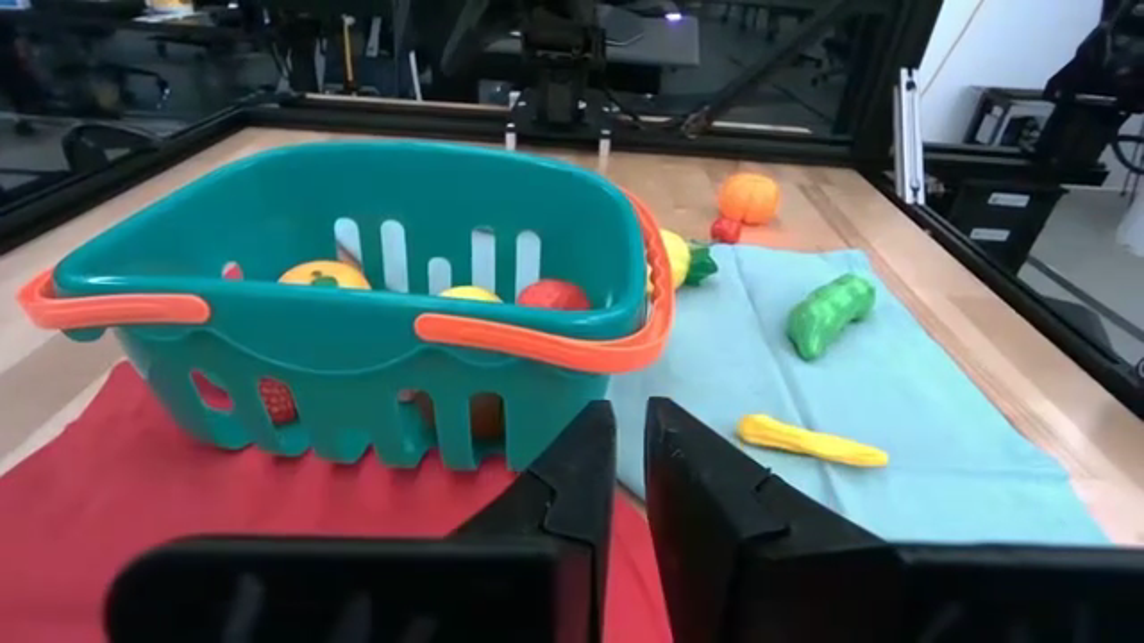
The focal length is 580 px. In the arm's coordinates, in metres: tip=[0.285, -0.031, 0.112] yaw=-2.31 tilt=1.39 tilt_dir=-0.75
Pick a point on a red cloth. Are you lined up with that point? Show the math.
Red cloth: at (126, 488)
Spot straight below the gripper: below the picture
Gap right in the picture: about -0.189 m
Gap up in the picture: about 0.085 m
Picture right, in the arm's axes = (cos(yaw), sin(yaw)) = (cos(-2.31), sin(-2.31)) = (-0.674, -0.739)
Picture up, in the arm's axes = (-sin(yaw), cos(yaw)) = (0.739, -0.674)
Move = gap right * picture right + gap up * picture up = -0.189 * (-0.674, -0.739) + 0.085 * (0.739, -0.674) = (0.190, 0.082) m
Target = tip + move = (0.285, -0.031) + (0.190, 0.082) = (0.475, 0.051) m
Length of the move = sqrt(0.190^2 + 0.082^2) = 0.207 m
Lined up (within 0.02 m)? 0.207 >= 0.02, so no
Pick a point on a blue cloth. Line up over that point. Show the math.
Blue cloth: at (971, 488)
Spot straight below the gripper: below the picture
Gap right in the picture: about 0.181 m
Gap up in the picture: about 0.108 m
Picture right, in the arm's axes = (cos(yaw), sin(yaw)) = (cos(-2.31), sin(-2.31)) = (-0.674, -0.739)
Picture up, in the arm's axes = (-sin(yaw), cos(yaw)) = (0.739, -0.674)
Move = gap right * picture right + gap up * picture up = 0.181 * (-0.674, -0.739) + 0.108 * (0.739, -0.674) = (-0.042, -0.207) m
Target = tip + move = (0.285, -0.031) + (-0.042, -0.207) = (0.243, -0.238) m
Length of the move = sqrt((-0.042)^2 + (-0.207)^2) = 0.211 m
Already lined up (within 0.02 m)? 0.211 >= 0.02, so no
